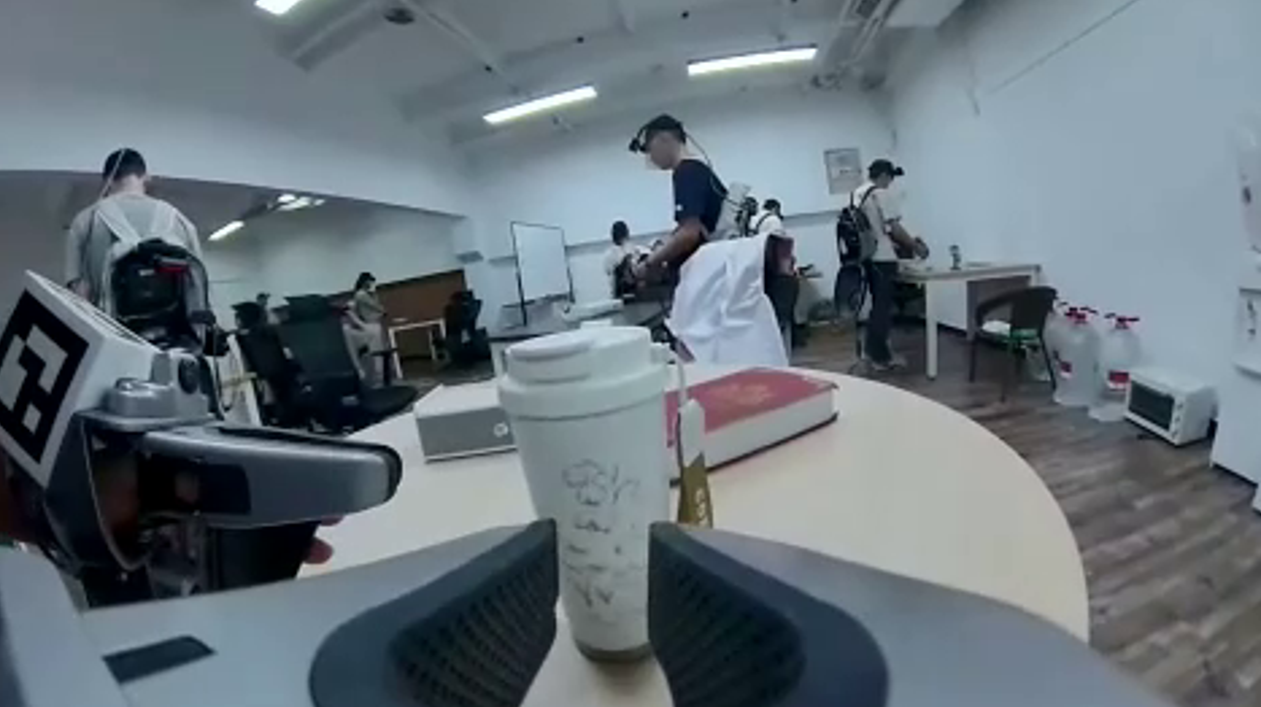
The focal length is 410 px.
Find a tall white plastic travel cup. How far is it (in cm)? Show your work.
Pixel: (592, 530)
Opposite edges: (529, 492), (667, 489)
Apparent size = sqrt((667 - 529)^2 + (492 - 489)^2) = 138 px
Physical size ≈ 6.9 cm
Distance from the camera = focal length * physical size / apparent size = 410 * 6.9 / 138 = 20.5 cm
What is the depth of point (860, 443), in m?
0.433
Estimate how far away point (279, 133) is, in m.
3.044
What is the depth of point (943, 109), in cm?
303.3
